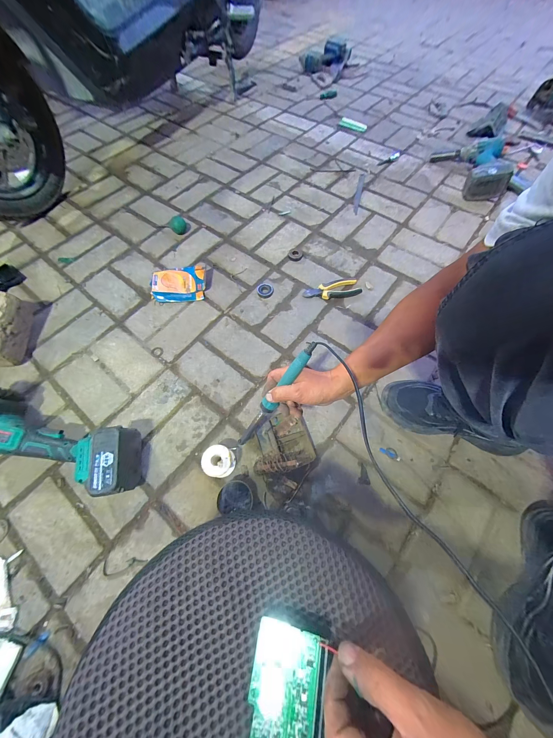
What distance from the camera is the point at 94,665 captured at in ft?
0.688

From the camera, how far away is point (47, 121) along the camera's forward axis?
2.439 feet

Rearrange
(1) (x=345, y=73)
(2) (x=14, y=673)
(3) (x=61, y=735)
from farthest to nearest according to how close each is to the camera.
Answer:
1. (1) (x=345, y=73)
2. (2) (x=14, y=673)
3. (3) (x=61, y=735)

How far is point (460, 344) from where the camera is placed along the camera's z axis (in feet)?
0.646

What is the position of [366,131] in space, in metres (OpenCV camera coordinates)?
(0.373, -0.977, 1.009)

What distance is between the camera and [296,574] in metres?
0.237

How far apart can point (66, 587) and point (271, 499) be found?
14.37 inches

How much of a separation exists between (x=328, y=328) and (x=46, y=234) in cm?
92.9

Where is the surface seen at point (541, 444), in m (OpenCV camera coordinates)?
(0.197, 0.056, 0.182)

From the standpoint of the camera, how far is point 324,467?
0.481 meters

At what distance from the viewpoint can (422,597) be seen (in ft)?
1.292

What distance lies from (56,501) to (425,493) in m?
0.691

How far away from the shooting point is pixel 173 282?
671 millimetres

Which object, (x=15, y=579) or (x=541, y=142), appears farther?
(x=541, y=142)

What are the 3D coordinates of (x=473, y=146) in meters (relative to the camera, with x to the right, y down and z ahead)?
(0.698, -0.787, 0.867)

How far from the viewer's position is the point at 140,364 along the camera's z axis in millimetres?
586

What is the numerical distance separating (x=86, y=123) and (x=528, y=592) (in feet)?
6.157

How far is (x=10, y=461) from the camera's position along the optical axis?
0.492 meters

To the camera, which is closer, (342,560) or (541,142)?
(342,560)

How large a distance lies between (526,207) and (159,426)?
0.620 metres

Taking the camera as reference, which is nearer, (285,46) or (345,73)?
(345,73)

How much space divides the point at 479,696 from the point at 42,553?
28.26 inches

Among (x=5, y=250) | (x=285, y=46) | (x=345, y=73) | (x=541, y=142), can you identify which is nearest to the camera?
(x=5, y=250)
